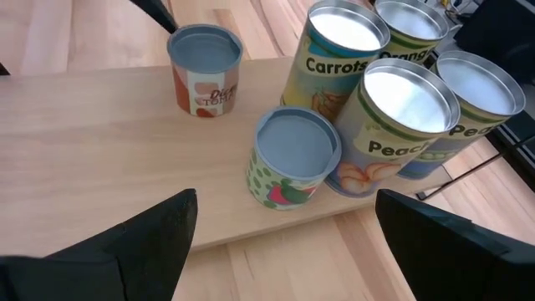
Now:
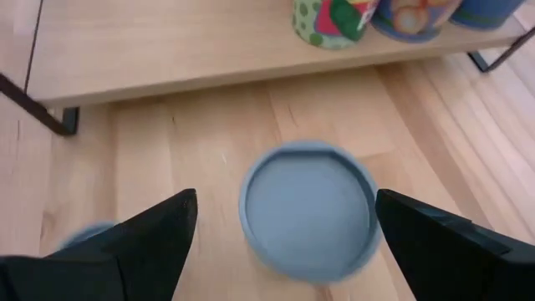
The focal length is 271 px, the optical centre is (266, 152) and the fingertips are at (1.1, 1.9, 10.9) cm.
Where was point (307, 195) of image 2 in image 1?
out of view
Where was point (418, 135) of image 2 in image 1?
[367, 275]
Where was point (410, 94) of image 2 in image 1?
[361, 230]
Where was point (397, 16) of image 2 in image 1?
[343, 180]
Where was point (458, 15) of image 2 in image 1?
[402, 171]
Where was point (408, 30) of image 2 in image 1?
[353, 191]
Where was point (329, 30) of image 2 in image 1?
[281, 201]
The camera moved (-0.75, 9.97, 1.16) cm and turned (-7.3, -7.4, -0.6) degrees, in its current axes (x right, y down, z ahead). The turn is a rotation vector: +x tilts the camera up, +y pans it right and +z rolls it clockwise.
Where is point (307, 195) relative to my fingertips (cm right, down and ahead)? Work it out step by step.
In image 1: out of view, so can't triangulate
Depth ≈ 16.6 cm
Right of the camera = (x - centre x) × depth / focal length = (307 - 266) × 16.6 / 271 = 2.5 cm
Down from the camera = (y - centre y) × depth / focal length = (195 - 152) × 16.6 / 271 = 2.6 cm
From the fingertips = (right, down, depth) - fingertips = (2.5, 2.6, 16.6) - (1.1, 1.9, 10.9) = (1.4, 0.7, 5.7) cm
Between the fingers? no
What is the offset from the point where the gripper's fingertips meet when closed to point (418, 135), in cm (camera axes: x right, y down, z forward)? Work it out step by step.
In image 1: (367, 275)
Lens distortion: small
Without the rotation = (367, 275) rotated by (7.3, 7.4, 0.6) degrees = (402, 242)
Disparity in y = 242 - 135 = 107 px
Pixels from centre = 242 - 152 = 90 px
Depth = (focal length × move down - pixels from centre × move ahead) / disparity = (271 × 9.97 - 90 × 1.16) / 107 = (2701.87 - 104.4) / 107 = 2597.47 / 107 = 24.3 cm
Right of the camera = (x - centre x) × depth / focal length = (418 - 266) × 24.3 / 271 = 13.6 cm
Down from the camera = (y - centre y) × depth / focal length = (135 - 152) × 24.3 / 271 = -1.5 cm
From the fingertips = (right, down, depth) - fingertips = (13.6, -1.5, 24.3) - (1.1, 1.9, 10.9) = (12.5, -3.4, 13.4) cm
Between the fingers? no
